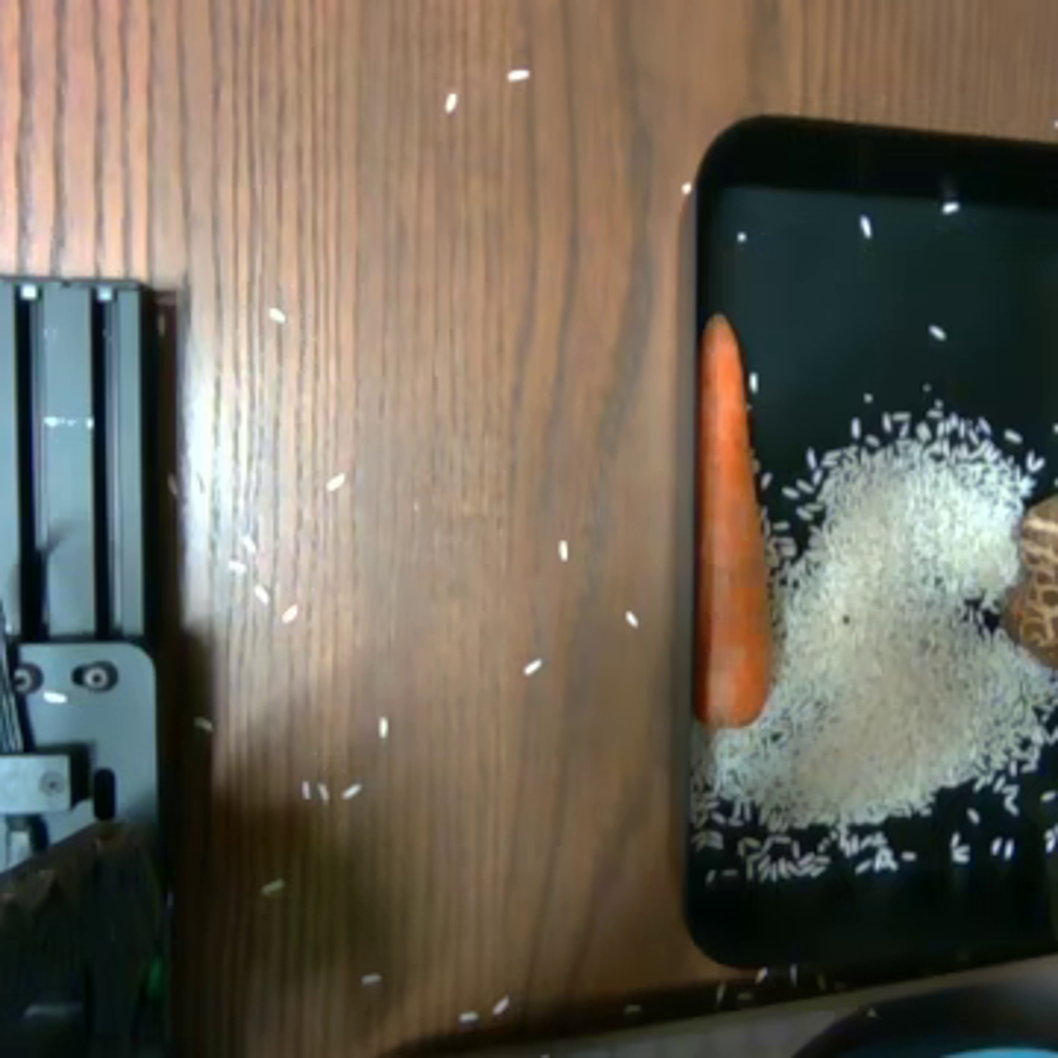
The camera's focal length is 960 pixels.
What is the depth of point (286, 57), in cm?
29.4
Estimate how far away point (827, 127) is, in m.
0.30
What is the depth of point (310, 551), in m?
0.31
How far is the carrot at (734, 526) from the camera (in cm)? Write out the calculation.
Real size ≈ 12.7 cm
Edge pixels: (732, 724), (737, 339)
Apparent size = √((737 − 732)² + (724 − 339)²) = 385 px
Depth = focal length × real size ÷ apparent size = 960 × 12.7 ÷ 385 = 31.7 cm
